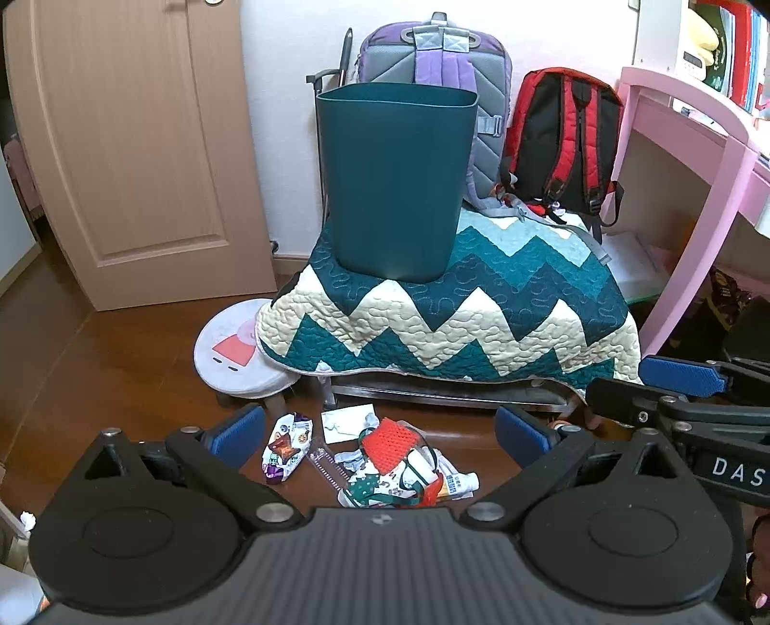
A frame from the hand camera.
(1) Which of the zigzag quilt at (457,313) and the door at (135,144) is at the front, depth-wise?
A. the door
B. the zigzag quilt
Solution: B.
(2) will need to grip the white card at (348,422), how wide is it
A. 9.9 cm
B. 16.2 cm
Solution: A.
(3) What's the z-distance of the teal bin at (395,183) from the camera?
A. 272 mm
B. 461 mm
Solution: B.
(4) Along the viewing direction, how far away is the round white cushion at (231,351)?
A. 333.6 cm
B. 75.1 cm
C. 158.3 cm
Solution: B.
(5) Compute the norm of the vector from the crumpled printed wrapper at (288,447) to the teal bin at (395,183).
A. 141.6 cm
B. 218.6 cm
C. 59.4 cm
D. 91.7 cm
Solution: C.
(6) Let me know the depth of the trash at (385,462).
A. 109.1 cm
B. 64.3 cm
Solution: B.
